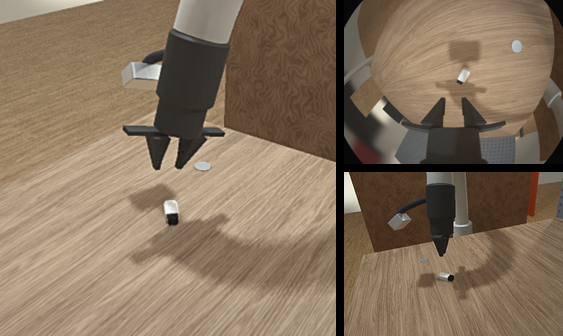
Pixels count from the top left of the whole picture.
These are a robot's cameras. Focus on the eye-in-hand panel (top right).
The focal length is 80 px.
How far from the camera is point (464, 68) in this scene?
0.500ft

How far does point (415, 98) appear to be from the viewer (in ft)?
1.03

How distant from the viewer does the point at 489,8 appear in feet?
0.24

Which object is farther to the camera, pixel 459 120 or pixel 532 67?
pixel 459 120

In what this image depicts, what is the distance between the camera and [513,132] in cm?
31.5

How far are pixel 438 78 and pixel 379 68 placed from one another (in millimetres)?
399

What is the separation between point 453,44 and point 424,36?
69 millimetres

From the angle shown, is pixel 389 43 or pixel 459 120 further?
pixel 459 120

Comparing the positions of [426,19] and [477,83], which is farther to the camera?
[477,83]

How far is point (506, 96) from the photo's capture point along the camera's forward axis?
174 millimetres

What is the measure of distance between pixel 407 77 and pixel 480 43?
25.5 centimetres

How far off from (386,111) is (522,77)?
2.09 metres

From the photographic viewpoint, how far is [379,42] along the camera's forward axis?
175mm

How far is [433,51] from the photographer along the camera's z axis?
0.516 ft

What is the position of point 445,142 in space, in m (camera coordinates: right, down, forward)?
(-0.006, 0.047, 0.046)

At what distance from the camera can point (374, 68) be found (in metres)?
0.32

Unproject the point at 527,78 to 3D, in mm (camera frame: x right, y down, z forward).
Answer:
(182, -8, 124)
